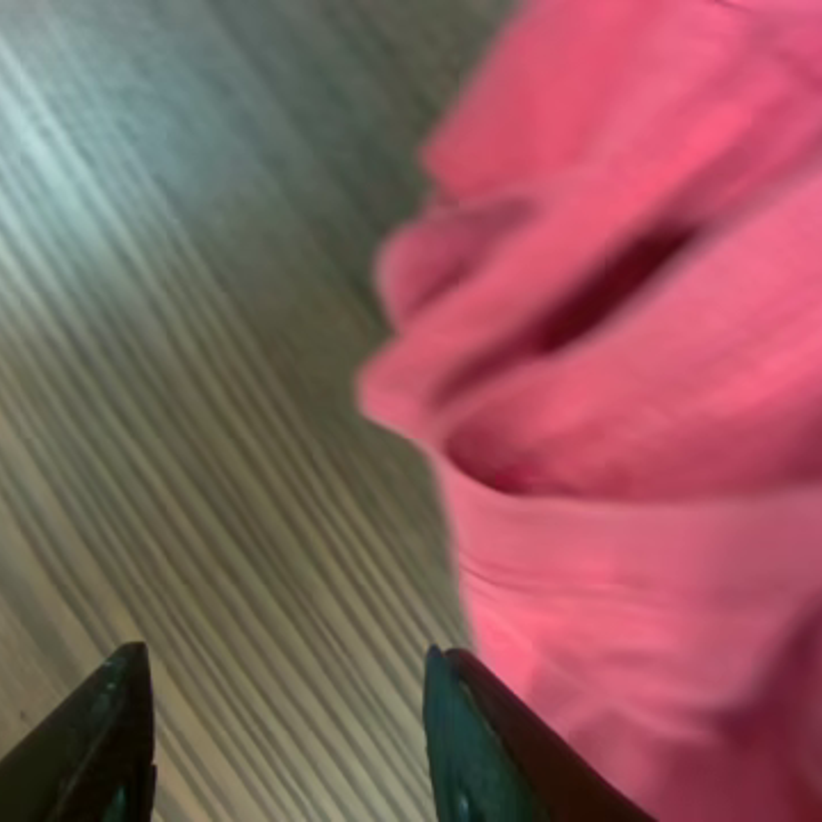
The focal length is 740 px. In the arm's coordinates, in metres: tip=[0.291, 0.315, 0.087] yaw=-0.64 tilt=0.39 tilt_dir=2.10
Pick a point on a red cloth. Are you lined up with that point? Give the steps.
Red cloth: at (724, 389)
Spot straight below the gripper: (441, 463)
Offset right in the picture ≈ 0.056 m
Offset up in the picture ≈ 0.024 m
Picture right, in the arm's axes = (cos(yaw), sin(yaw)) = (cos(-0.64), sin(-0.64)) = (0.802, -0.597)
Picture up, in the arm's axes = (-sin(yaw), cos(yaw)) = (0.597, 0.802)
Move = offset right × picture right + offset up × picture up = 0.056 × (0.802, -0.597) + 0.024 × (0.597, 0.802) = (0.059, -0.014) m
Goal = tip + move = (0.291, 0.315) + (0.059, -0.014) = (0.350, 0.301) m
Distance to move = √(0.059² + (-0.014)²) = 0.061 m
Lined up (within 0.02 m)? 0.061 ≥ 0.02, so no
